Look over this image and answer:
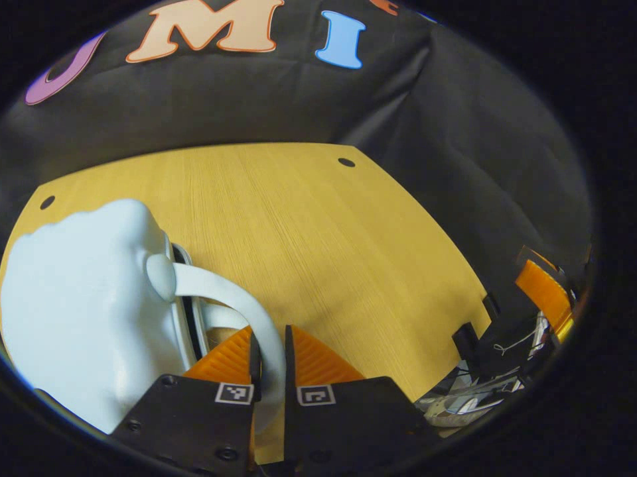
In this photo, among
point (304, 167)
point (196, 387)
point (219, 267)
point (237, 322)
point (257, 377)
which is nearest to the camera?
point (196, 387)

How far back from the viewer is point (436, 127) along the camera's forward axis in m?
0.586

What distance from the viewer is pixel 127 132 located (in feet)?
0.960

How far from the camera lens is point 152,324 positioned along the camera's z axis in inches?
3.68

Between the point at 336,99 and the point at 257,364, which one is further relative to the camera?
the point at 336,99

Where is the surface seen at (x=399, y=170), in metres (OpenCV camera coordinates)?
(0.311, -0.284, 0.721)

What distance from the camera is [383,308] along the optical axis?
296 millimetres

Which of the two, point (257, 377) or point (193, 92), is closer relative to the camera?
point (257, 377)

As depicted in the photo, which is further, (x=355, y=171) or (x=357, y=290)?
(x=355, y=171)

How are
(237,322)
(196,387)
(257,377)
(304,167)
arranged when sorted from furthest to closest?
1. (304,167)
2. (237,322)
3. (257,377)
4. (196,387)

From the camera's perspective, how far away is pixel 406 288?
33.5cm

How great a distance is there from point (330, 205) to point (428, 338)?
33.8 centimetres

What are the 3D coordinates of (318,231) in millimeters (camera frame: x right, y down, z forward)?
(1, -13, 363)

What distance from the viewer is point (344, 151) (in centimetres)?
65.8

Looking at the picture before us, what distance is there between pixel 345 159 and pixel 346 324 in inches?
20.97

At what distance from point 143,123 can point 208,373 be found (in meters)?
0.583

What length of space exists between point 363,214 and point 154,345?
421 mm

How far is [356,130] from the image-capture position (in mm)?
662

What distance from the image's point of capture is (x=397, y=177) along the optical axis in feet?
2.437

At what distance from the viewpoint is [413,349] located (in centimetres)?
26.0

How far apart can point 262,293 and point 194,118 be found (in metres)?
0.497

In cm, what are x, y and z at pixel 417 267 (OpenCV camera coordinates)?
(19.3, 6.2, 37.7)

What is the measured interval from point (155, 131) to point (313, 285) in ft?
1.793
